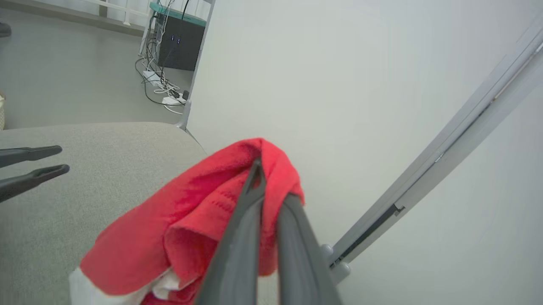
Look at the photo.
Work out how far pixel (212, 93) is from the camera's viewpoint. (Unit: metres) 1.007 metres.
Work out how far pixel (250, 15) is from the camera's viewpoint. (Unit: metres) 0.792 metres.
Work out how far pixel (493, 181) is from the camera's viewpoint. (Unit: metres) 0.404 metres.
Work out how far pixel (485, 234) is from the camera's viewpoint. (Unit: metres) 0.418 metres.
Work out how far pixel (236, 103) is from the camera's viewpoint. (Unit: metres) 0.896 metres.
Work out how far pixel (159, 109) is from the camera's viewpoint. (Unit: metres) 1.448 metres.
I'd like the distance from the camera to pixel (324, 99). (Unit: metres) 0.631 metres.
